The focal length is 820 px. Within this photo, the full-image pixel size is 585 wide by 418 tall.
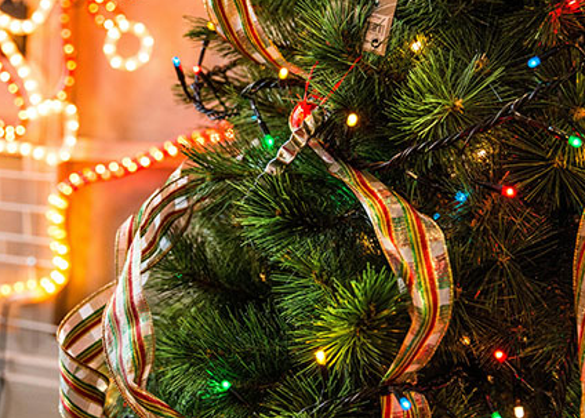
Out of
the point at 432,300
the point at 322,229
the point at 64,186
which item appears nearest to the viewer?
the point at 432,300

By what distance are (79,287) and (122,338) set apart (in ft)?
2.81

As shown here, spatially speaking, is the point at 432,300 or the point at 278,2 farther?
the point at 278,2

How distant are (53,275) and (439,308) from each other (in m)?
0.97

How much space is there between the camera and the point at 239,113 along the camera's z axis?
76 centimetres

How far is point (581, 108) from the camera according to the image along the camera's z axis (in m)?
0.55

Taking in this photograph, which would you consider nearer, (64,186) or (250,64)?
(250,64)

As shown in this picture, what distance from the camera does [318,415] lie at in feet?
1.87

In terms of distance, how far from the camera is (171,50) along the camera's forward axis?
135cm

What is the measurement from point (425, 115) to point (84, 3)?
38.7 inches

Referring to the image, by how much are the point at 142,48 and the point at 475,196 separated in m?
0.84

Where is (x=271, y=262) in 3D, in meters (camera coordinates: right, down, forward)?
(-0.02, 0.05, 0.70)

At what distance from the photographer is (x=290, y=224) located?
64cm

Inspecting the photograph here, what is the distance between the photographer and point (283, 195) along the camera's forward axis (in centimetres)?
63

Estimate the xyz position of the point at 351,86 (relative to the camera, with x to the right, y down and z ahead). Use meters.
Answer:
(0.04, -0.09, 0.62)

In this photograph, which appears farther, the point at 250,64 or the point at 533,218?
the point at 250,64

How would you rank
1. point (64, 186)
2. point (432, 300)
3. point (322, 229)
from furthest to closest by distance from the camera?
point (64, 186)
point (322, 229)
point (432, 300)

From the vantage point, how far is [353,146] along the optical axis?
0.65 metres

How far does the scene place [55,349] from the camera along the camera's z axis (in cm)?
143

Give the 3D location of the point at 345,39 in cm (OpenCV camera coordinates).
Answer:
(4, -12, 60)

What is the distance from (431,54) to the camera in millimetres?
573

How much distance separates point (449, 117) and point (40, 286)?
39.2 inches

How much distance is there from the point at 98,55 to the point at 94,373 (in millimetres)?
818
